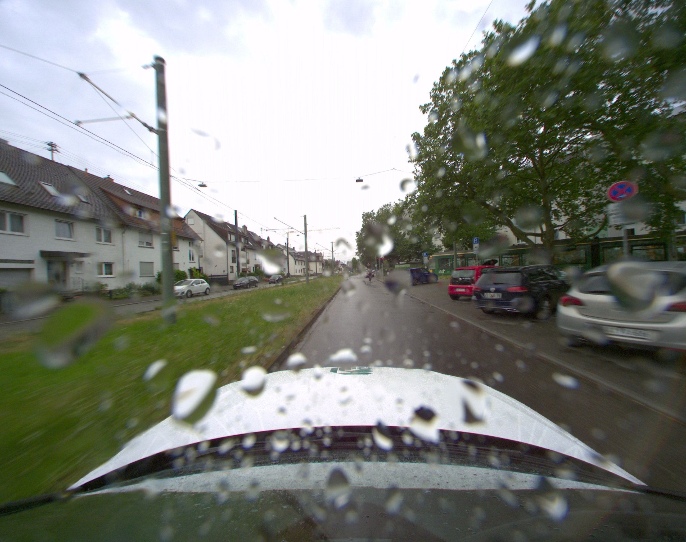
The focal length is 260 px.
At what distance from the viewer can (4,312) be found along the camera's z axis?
13.1m

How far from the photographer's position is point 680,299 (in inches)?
134

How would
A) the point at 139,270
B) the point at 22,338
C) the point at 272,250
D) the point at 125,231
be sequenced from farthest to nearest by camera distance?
the point at 272,250
the point at 139,270
the point at 125,231
the point at 22,338

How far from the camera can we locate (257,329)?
5562mm

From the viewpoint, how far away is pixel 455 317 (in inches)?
314

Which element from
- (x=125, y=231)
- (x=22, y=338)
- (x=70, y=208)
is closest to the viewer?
(x=22, y=338)

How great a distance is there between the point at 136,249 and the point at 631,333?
106 feet

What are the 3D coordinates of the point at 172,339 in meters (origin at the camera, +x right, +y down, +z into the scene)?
(-3.44, 1.36, 5.05)

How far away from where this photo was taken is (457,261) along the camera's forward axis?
29153 millimetres

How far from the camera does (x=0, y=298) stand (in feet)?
43.0

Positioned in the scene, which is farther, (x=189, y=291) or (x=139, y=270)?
(x=139, y=270)

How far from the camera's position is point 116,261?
2259 centimetres

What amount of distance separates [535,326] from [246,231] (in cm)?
5980

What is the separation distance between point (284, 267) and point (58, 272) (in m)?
56.7

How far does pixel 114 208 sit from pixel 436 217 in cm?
3000

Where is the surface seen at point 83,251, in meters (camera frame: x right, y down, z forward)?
(-20.43, -1.36, 19.87)

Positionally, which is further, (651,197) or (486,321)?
(651,197)

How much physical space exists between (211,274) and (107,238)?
66.4ft

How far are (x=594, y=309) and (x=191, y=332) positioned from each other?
25.2 ft

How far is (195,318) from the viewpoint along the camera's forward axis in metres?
7.31

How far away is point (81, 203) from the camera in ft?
68.2

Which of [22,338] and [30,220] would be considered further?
[30,220]

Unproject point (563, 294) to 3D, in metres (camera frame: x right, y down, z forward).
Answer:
(3.83, 0.44, 4.54)
